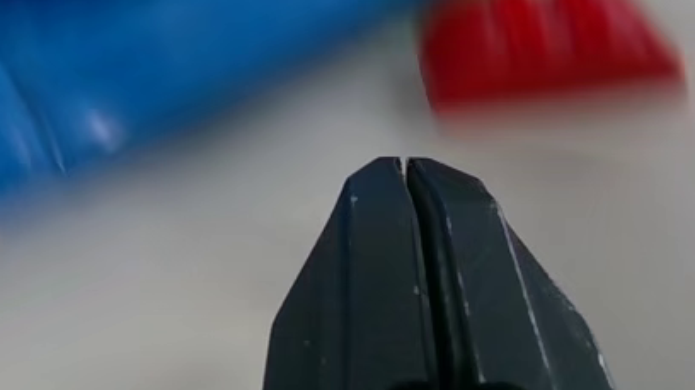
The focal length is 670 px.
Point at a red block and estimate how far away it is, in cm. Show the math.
Pixel: (499, 41)
Edge pixels: (422, 44), (647, 18)
Apparent size = √((647 − 422)² + (44 − 18)²) = 226 px
Actual size ≈ 5.7 cm
Distance = focal length × actual size ÷ apparent size = 670 × 5.7 ÷ 226 = 16.9 cm
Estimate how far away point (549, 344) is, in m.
0.061
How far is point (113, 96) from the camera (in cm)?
13.4
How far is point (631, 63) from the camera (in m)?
0.163
